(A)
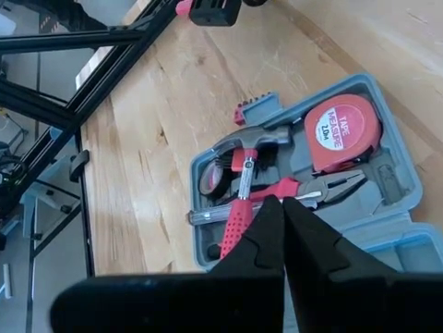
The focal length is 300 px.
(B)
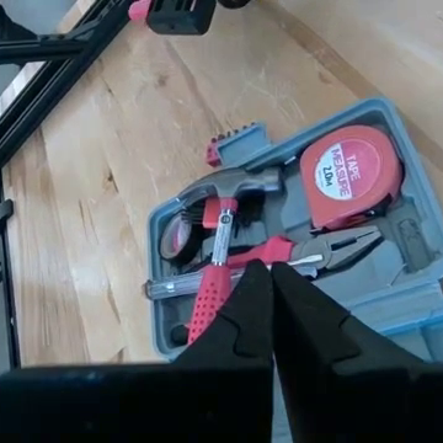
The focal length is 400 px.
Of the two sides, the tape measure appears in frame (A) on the right.
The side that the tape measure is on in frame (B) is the right.
